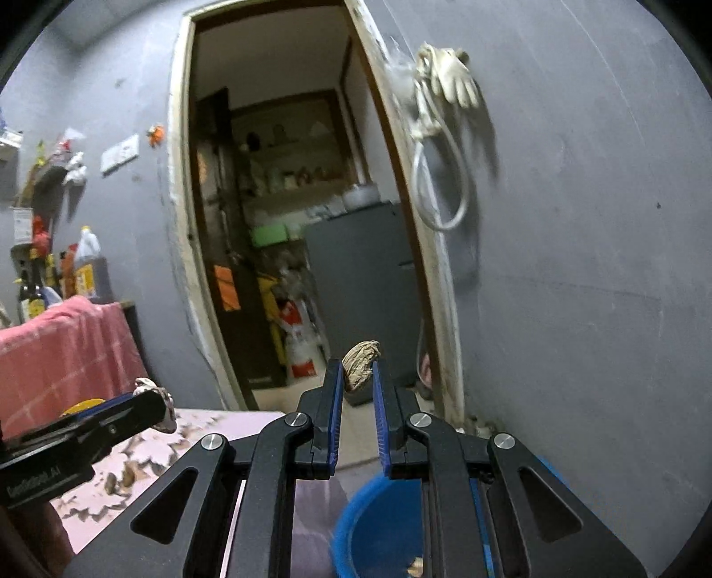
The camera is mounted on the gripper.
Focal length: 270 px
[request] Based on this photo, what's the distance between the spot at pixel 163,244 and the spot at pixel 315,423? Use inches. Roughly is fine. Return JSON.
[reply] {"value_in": 32}
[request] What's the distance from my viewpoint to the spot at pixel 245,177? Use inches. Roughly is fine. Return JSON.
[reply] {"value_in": 71}
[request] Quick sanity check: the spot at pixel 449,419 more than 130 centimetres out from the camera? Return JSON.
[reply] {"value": false}
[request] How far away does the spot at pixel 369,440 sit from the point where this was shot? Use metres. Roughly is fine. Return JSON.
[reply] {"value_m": 0.97}
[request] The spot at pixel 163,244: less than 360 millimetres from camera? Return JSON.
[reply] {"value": false}
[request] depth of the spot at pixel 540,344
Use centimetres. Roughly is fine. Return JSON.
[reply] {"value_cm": 55}
